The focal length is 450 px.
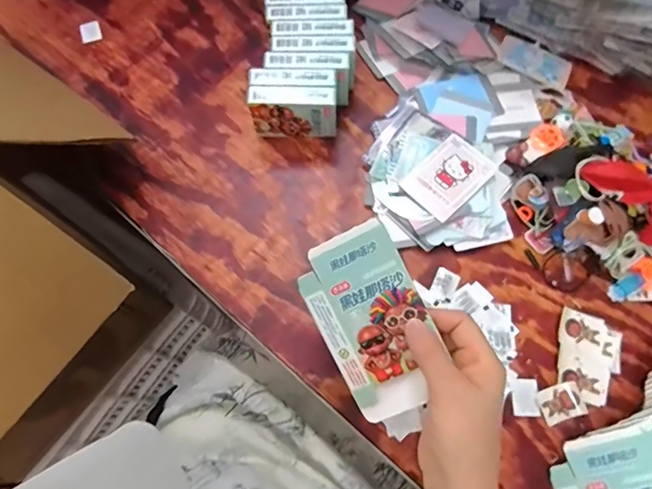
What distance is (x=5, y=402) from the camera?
35.5cm

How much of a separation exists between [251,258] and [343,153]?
160 mm

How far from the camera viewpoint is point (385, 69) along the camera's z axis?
0.551 metres

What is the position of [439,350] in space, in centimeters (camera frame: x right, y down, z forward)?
(8.2, 7.6, 32.2)

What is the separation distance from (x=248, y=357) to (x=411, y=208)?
0.250m

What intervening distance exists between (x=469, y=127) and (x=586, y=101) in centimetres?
15.3

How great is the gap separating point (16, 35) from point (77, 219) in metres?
0.292

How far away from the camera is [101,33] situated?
58.1cm

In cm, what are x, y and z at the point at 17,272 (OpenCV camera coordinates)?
(-24.5, 2.2, 35.6)

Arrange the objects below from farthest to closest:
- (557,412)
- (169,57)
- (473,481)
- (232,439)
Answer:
(169,57) → (232,439) → (557,412) → (473,481)

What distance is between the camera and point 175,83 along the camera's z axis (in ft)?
1.819

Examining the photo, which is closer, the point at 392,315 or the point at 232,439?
the point at 392,315

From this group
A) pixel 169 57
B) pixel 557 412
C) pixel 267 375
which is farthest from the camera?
pixel 169 57

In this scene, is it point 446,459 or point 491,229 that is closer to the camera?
point 446,459

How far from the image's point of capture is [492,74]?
0.522 meters

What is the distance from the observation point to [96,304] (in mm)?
397

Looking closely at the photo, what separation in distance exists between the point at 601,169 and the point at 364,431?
1.127ft

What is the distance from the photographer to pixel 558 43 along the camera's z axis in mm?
545

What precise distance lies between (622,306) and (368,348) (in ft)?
0.902

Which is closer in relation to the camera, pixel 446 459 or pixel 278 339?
pixel 446 459

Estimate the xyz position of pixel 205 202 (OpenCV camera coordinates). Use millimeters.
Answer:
(-133, -46, 496)

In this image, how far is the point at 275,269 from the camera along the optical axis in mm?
466

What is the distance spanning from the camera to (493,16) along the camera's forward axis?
55.6 cm
